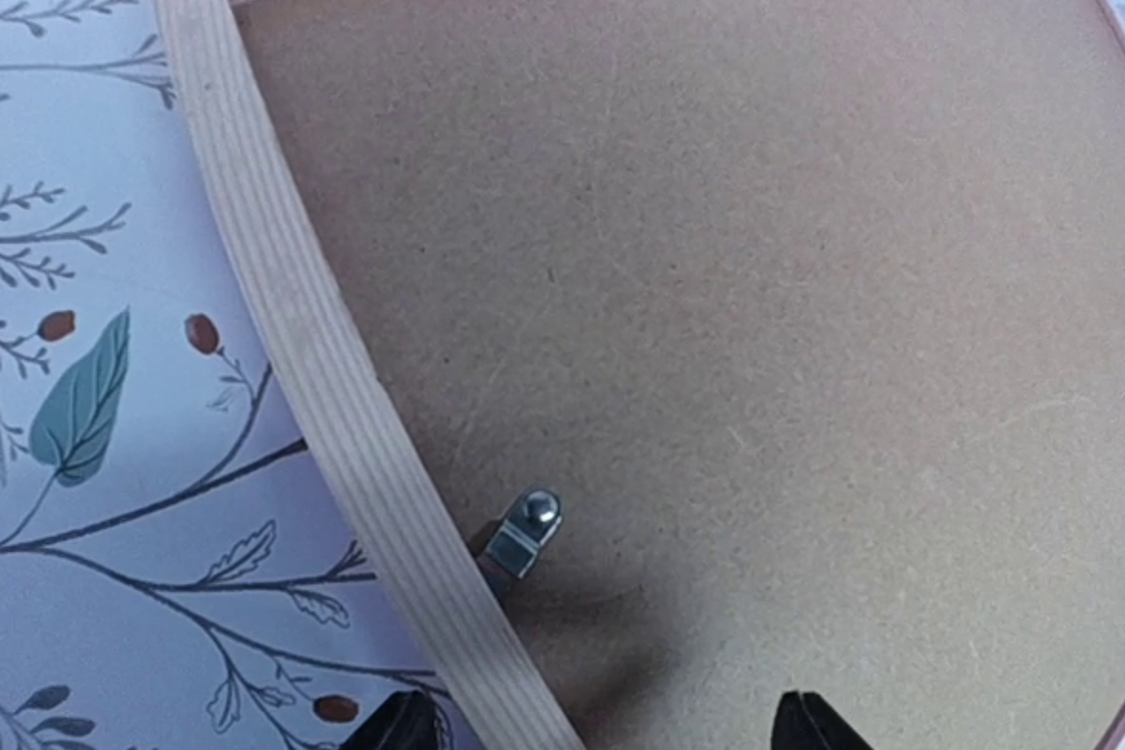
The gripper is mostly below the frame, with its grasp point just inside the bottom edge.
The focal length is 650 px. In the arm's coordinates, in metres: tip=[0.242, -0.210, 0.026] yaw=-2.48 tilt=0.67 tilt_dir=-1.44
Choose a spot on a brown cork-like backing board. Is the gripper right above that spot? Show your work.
Brown cork-like backing board: pixel (789, 256)
Where the gripper would land: (564, 687)
Offset right in the picture ≈ 0.052 m
Offset up in the picture ≈ 0.088 m
Picture right, in the arm's axes = (cos(yaw), sin(yaw)) = (cos(-2.48), sin(-2.48)) = (-0.789, -0.614)
Picture up, in the arm's axes = (-sin(yaw), cos(yaw)) = (0.614, -0.789)
Move = offset right · picture right + offset up · picture up = 0.052 · (-0.789, -0.614) + 0.088 · (0.614, -0.789) = (0.013, -0.101) m
New position = tip + move = (0.242, -0.210) + (0.013, -0.101) = (0.255, -0.311) m
Length of the move = √(0.013² + (-0.101)²) = 0.102 m
Lined up (within 0.02 m)? 0.102 ≥ 0.02, so no
